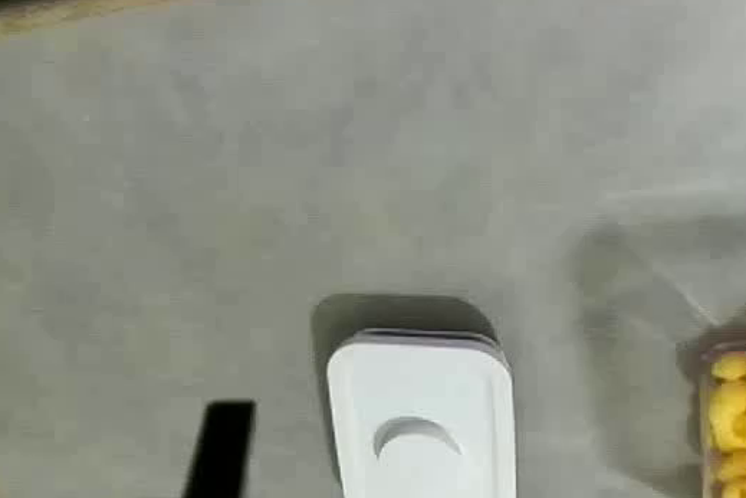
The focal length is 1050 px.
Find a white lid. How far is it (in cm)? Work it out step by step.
Location: (420, 386)
Edges: (335, 444), (513, 444)
Span in pixels = 513 - 335 = 178 px
Real span ≈ 10.8 cm
Depth = focal length × real span / span in pixels = 1050 × 10.8 / 178 = 63.7 cm
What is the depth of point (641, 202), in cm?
53.5
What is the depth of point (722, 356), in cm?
55.9
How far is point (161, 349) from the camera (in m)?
0.674
